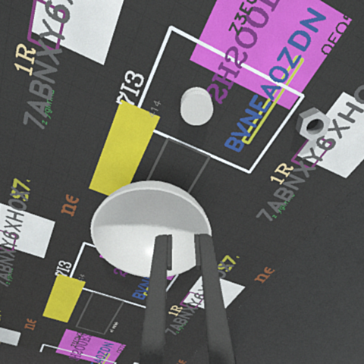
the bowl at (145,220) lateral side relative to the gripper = Left
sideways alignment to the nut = 17.0 centimetres to the right
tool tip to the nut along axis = 22.2 centimetres
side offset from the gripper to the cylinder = 1.9 centimetres to the right
